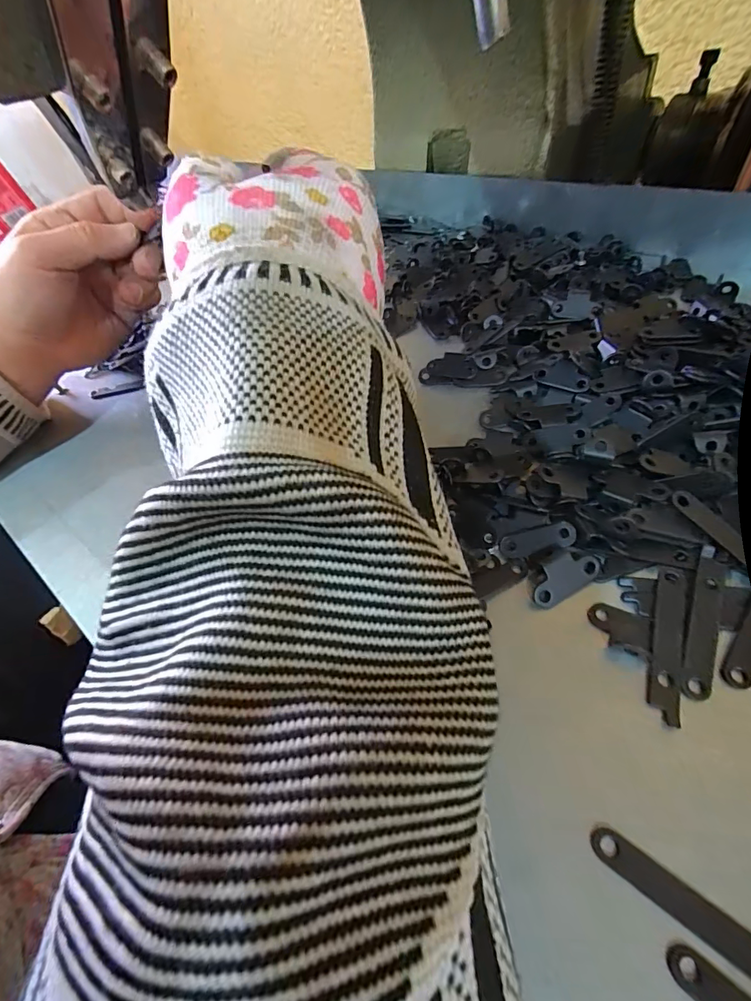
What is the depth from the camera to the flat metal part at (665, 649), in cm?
14.8
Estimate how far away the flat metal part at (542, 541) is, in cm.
17.5
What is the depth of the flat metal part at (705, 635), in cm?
14.8
